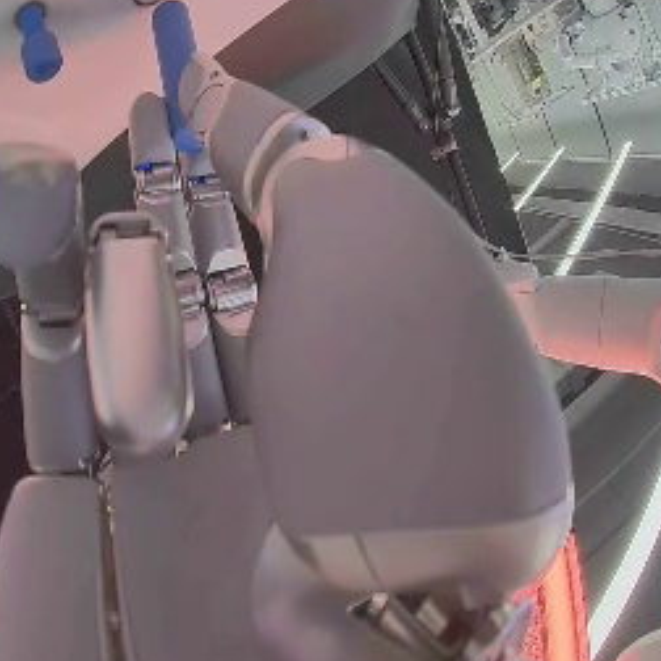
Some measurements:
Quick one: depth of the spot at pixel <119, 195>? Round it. 13 in
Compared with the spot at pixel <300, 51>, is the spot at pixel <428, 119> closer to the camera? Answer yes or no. no
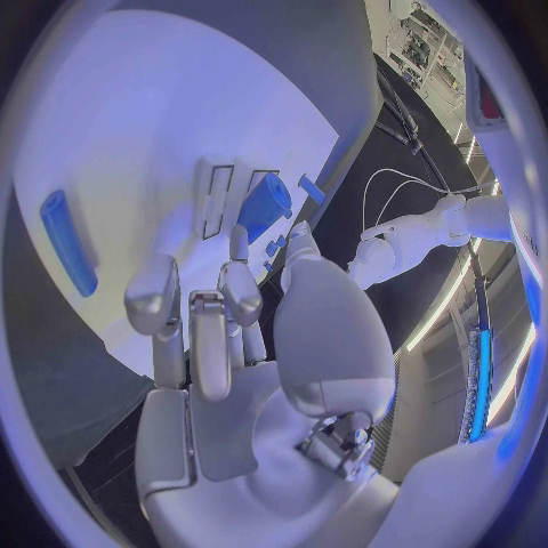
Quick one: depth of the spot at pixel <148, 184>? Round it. 3 in
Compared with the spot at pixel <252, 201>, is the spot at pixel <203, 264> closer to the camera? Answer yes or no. no
